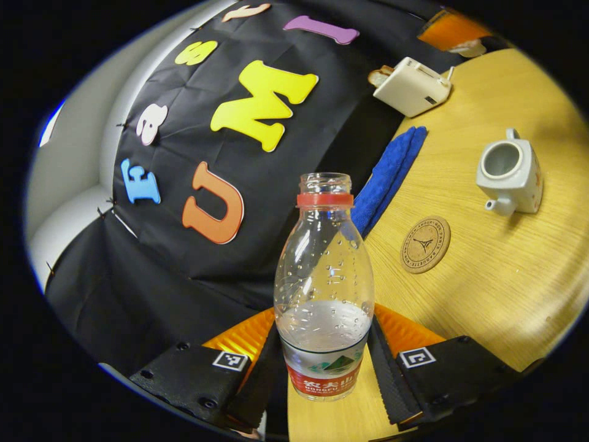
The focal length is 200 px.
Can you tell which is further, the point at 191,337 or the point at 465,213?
the point at 191,337

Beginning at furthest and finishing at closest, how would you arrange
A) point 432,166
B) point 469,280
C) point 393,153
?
point 393,153 → point 432,166 → point 469,280

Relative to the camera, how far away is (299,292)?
90mm

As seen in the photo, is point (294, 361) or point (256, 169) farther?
point (256, 169)

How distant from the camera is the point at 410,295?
189 mm

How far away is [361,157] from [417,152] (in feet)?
0.732

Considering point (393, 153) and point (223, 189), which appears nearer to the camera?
point (393, 153)

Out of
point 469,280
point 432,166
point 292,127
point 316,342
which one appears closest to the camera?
point 316,342

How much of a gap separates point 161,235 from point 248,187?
46.9cm

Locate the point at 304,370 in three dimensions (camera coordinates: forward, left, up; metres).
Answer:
(0.088, -0.001, -0.104)

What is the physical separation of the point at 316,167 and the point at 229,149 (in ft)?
1.013

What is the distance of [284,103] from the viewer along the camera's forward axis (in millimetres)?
516

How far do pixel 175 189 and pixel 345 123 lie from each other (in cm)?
65.5

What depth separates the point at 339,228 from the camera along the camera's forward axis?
9.1cm

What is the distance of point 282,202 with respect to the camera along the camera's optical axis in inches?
24.31

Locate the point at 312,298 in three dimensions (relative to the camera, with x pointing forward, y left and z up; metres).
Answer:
(0.087, -0.008, -0.042)

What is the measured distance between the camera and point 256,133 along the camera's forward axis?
561 millimetres

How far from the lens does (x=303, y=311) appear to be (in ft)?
0.288

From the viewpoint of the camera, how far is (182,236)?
27.25 inches

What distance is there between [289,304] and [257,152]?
588 millimetres

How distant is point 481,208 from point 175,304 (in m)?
0.961

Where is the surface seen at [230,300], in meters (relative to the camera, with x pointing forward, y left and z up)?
(0.750, 0.287, -0.379)

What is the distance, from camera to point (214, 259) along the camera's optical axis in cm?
68.0
